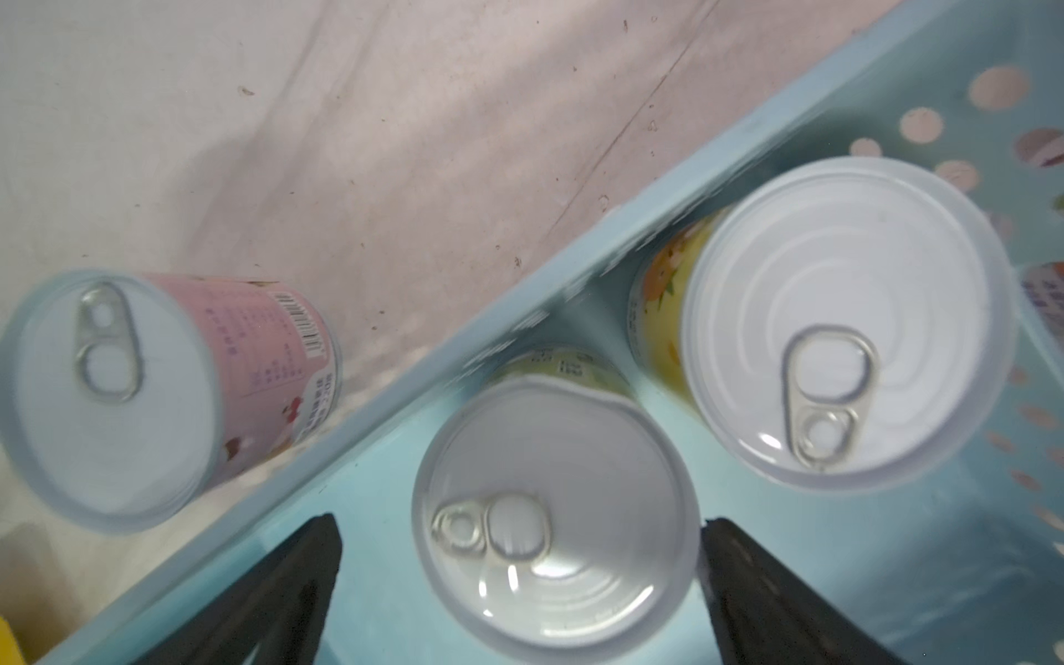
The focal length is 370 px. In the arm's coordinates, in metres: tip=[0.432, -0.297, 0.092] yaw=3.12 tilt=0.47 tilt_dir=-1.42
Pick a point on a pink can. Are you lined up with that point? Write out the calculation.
Pink can: at (172, 377)
Going straight down, the gripper lands at: (525, 527)
Error right in the image ≈ -0.104 m
Error up in the image ≈ 0.038 m
Image right, in the arm's axes = (cos(yaw), sin(yaw)) = (cos(3.12), sin(3.12)) = (-1.000, 0.022)
Image up, in the arm's axes = (-sin(yaw), cos(yaw)) = (-0.022, -1.000)
Move = error right × image right + error up × image up = -0.104 × (-1.000, 0.022) + 0.038 × (-0.022, -1.000) = (0.103, -0.040) m
New position = tip + move = (0.432, -0.297) + (0.103, -0.040) = (0.535, -0.337) m
Length of the move = √(0.103² + (-0.040)²) = 0.110 m
Lined up (within 0.02 m)? 0.110 ≥ 0.02, so no
